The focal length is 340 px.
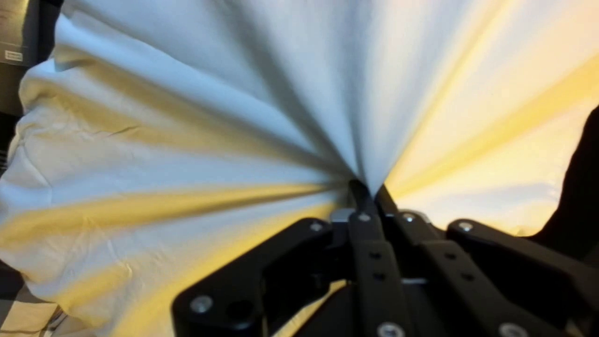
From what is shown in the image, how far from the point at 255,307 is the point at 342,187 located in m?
0.08

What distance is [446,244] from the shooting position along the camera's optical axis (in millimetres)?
103

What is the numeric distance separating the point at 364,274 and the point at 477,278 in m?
0.03

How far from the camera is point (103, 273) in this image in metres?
0.17

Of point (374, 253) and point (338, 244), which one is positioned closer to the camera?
point (374, 253)

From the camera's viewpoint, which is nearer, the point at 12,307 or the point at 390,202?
the point at 390,202

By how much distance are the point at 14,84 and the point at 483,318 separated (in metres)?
0.56

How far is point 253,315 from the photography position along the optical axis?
8.5 centimetres

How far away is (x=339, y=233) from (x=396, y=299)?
0.159 feet

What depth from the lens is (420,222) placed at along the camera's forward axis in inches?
4.94

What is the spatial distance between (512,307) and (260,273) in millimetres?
61

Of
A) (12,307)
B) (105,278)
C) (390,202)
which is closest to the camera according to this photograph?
(390,202)

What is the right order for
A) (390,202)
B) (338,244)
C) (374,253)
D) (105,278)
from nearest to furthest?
(374,253), (338,244), (390,202), (105,278)

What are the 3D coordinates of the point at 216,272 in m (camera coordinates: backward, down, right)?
(-0.098, 0.029, -0.025)

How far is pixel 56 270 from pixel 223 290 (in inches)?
5.46

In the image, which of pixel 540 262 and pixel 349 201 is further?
pixel 349 201

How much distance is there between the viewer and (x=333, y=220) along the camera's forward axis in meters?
0.13

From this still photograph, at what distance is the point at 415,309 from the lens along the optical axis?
0.280ft

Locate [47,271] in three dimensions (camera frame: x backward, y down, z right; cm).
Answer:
(-17.8, 5.2, -13.1)

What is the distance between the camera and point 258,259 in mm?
102

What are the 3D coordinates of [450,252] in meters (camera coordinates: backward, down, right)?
(-0.099, 0.024, 0.043)

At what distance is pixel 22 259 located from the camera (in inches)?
7.07

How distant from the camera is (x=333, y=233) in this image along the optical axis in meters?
0.12
